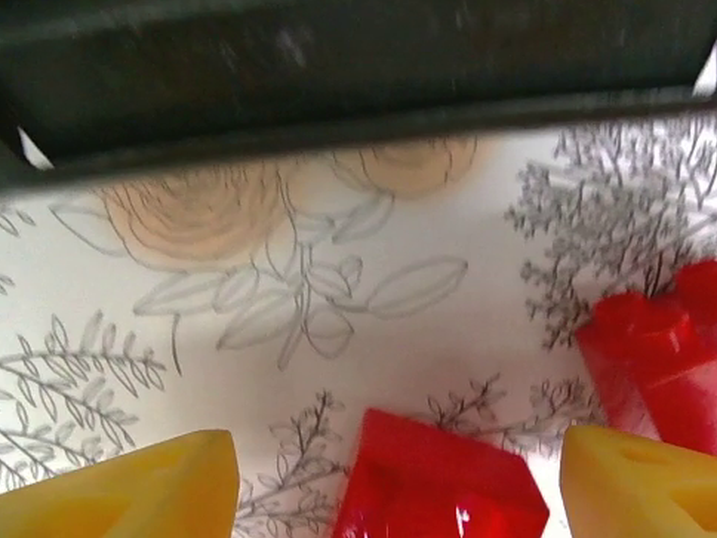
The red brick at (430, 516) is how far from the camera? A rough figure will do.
9 cm
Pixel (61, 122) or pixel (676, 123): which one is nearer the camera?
Pixel (61, 122)
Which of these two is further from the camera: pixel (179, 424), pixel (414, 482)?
Pixel (179, 424)
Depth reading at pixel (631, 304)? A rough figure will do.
10 cm
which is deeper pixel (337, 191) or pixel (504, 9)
Pixel (337, 191)
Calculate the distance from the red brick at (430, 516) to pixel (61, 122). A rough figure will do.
8 cm
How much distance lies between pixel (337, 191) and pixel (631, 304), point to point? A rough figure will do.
6 cm
